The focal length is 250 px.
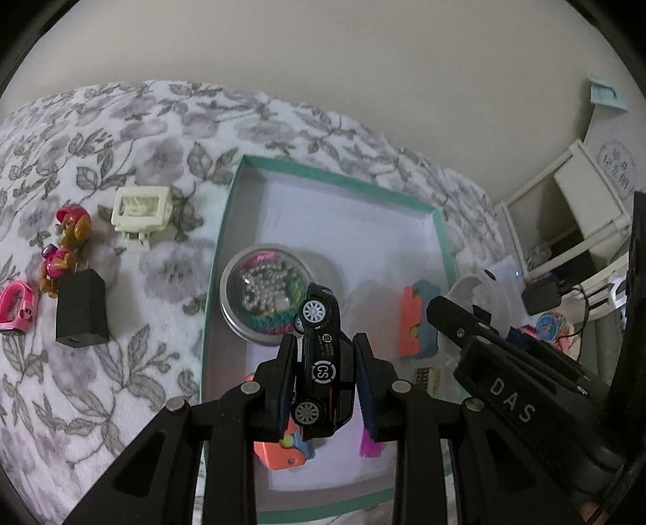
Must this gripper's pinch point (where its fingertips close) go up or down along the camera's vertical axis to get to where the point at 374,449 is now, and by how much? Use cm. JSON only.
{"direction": "down", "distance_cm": 10.4}

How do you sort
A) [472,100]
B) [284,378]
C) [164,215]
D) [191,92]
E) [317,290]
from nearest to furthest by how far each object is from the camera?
[284,378], [317,290], [164,215], [191,92], [472,100]

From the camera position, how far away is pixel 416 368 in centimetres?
21.3

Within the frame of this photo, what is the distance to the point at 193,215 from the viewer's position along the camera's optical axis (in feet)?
0.636

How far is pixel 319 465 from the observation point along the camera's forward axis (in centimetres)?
15.2

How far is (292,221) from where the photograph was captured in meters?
0.225

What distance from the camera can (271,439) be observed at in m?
0.065

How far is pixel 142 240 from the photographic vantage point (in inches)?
6.28

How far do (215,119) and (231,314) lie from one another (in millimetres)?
256

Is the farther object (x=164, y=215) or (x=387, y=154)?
(x=387, y=154)

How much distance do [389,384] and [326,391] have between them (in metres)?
0.029

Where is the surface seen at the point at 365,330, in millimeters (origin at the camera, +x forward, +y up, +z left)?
(209, -46, -38)

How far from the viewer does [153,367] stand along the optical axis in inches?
5.53

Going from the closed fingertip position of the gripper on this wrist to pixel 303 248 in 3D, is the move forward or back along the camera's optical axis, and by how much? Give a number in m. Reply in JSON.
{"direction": "forward", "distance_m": 0.087}

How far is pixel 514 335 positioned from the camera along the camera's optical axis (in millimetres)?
118

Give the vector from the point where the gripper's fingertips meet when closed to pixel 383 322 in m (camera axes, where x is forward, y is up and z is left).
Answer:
(0.088, -0.006, -0.057)

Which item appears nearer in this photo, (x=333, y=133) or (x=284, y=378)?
(x=284, y=378)

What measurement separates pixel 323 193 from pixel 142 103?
0.305m

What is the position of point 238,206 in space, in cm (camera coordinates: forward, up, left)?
(20.6, 6.3, 7.4)

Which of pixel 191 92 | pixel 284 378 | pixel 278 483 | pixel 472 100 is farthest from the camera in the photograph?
pixel 472 100

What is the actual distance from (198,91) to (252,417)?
406 millimetres

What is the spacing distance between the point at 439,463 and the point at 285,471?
0.150 metres

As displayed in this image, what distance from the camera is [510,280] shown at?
305mm

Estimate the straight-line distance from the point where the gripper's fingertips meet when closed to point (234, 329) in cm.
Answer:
5.7

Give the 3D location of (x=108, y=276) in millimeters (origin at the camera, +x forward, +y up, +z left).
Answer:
(147, 1, 175)

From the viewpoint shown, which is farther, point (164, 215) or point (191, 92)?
point (191, 92)
